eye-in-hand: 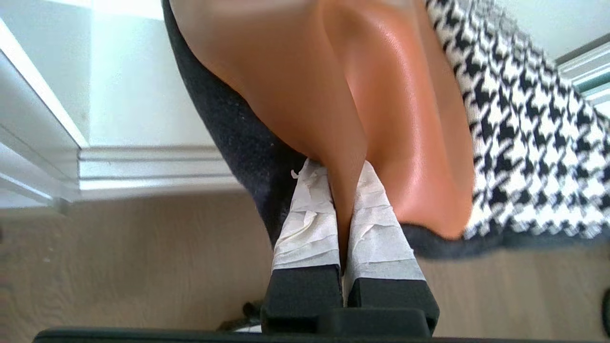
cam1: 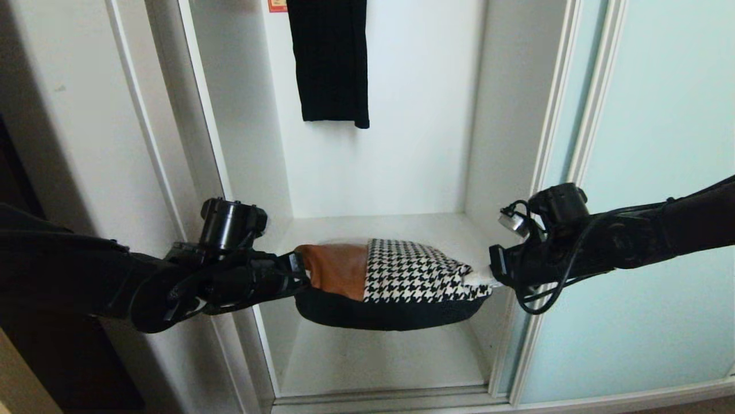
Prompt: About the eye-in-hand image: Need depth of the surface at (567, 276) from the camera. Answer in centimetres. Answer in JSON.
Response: {"value_cm": 146.6}

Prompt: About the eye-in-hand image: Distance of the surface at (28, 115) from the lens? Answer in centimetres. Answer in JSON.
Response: {"value_cm": 40.8}

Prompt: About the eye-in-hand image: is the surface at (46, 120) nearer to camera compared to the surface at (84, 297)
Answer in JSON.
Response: {"value": true}

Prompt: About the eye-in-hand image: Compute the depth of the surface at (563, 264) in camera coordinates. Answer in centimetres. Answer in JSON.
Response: {"value_cm": 145.6}

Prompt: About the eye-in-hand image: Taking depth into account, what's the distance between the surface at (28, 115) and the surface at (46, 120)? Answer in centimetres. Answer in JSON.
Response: {"value_cm": 4.9}

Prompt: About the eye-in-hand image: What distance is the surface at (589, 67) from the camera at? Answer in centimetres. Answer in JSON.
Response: {"value_cm": 44.1}

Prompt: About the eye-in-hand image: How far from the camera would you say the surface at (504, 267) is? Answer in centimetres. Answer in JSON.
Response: {"value_cm": 129.7}

